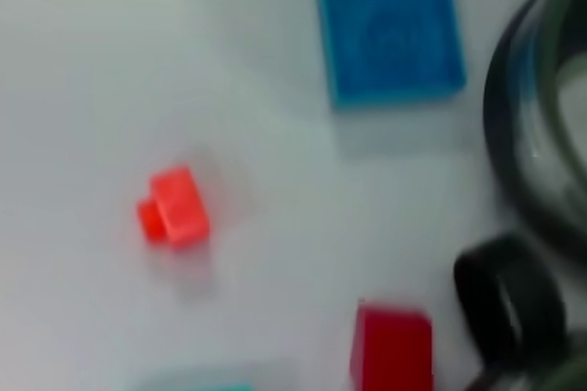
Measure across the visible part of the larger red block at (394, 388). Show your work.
Physical size ≈ 1.8 cm
Endpoints: (354, 387), (433, 389)
Size in pixels = √((433 - 354)² + (389 - 387)²) = 79 px
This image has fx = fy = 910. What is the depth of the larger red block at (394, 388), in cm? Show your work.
Depth = focal length × physical size / size in pixels = 910 × 1.8 / 79 = 20.7 cm
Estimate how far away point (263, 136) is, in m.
0.227
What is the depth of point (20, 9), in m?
0.227
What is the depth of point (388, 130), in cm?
23.0
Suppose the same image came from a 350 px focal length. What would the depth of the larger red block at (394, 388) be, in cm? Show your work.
Depth = focal length × physical size / size in pixels = 350 × 1.8 / 79 = 8.0 cm
